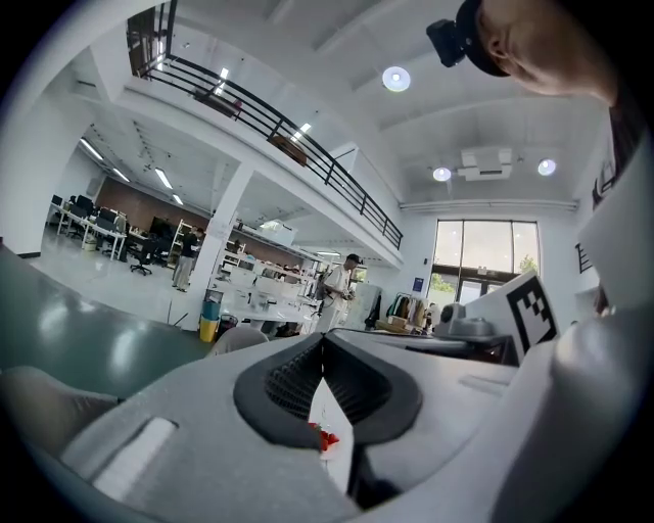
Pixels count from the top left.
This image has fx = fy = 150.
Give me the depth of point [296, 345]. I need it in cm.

8.6 centimetres

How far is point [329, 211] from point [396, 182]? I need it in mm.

3360 millimetres

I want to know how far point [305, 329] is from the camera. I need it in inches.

123.5 inches

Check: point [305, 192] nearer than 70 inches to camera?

no

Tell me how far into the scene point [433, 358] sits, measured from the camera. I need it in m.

0.062 metres

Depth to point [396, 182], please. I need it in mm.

4582 millimetres

